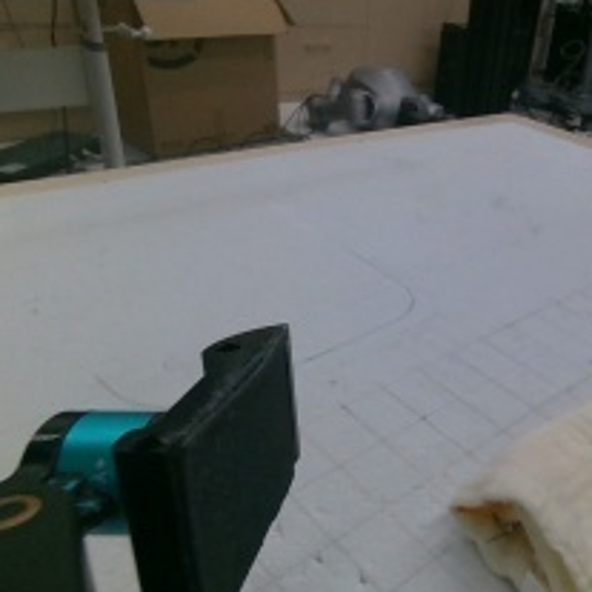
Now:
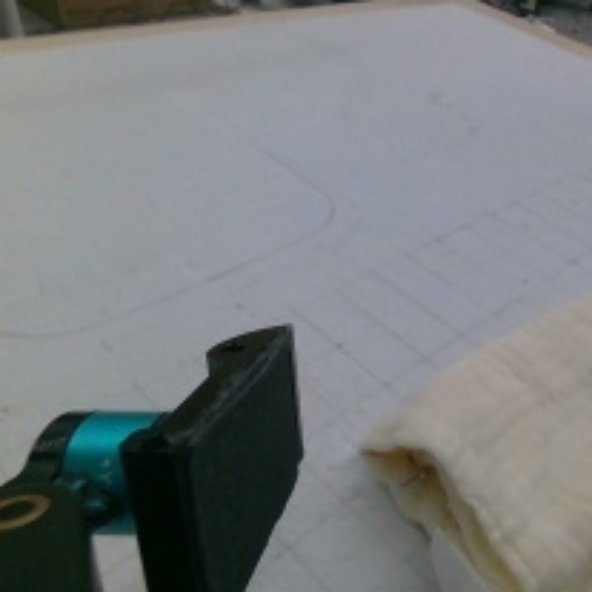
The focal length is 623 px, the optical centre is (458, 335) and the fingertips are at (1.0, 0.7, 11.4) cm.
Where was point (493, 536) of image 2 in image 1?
[580, 581]
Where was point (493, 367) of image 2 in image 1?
[568, 434]
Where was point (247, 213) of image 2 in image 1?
[336, 303]
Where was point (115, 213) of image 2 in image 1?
[224, 304]
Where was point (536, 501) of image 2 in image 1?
out of view
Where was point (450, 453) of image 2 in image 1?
[537, 504]
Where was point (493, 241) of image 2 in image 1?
[560, 326]
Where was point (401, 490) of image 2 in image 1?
[488, 546]
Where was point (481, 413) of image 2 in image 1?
[562, 472]
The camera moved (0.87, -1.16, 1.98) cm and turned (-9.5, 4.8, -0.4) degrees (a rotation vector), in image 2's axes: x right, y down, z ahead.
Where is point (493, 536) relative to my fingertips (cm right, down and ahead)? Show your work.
Same point in image 1: (580, 581)
Lens distortion: small
Without the rotation = (580, 581) rotated by (9.5, -4.8, 0.4) degrees = (521, 466)
Parallax in y = 466 - 536 = -70 px
Pixels from centre = 466 - 335 = 131 px
Depth = (focal length * move down - pixels from centre * move ahead) / parallax = (623 * (-1.16) - 131 * 1.98) / (-70) = (-722.68 - 259.38) / (-70) = -982.06 / (-70) = 14.0 cm
Right of the camera = (x - centre x) * depth / focal length = (493 - 458) * 14.0 / 623 = 0.8 cm
Down from the camera = (y - centre y) * depth / focal length = (536 - 335) * 14.0 / 623 = 4.5 cm
Offset = (right, down, depth) - fingertips = (0.8, 4.5, 14.0) - (1.0, 0.7, 11.4) = (-0.2, 3.8, 2.6) cm
Between the fingers? no
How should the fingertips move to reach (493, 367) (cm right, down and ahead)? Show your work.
Same point in image 1: (568, 434)
Lens distortion: small
Without the rotation = (568, 434) rotated by (9.5, -4.8, 0.4) degrees = (513, 330)
Parallax in y = 330 - 367 = -37 px
Pixels from centre = 330 - 335 = -5 px
Depth = (focal length * move down - pixels from centre * move ahead) / parallax = (623 * (-1.16) - (-5) * 1.98) / (-37) = (-722.68 - (-9.9)) / (-37) = -712.78 / (-37) = 19.3 cm
Right of the camera = (x - centre x) * depth / focal length = (493 - 458) * 19.3 / 623 = 1.1 cm
Down from the camera = (y - centre y) * depth / focal length = (367 - 335) * 19.3 / 623 = 1.0 cm
Offset = (right, down, depth) - fingertips = (1.1, 1.0, 19.3) - (1.0, 0.7, 11.4) = (0.1, 0.3, 7.9) cm
Between the fingers? no
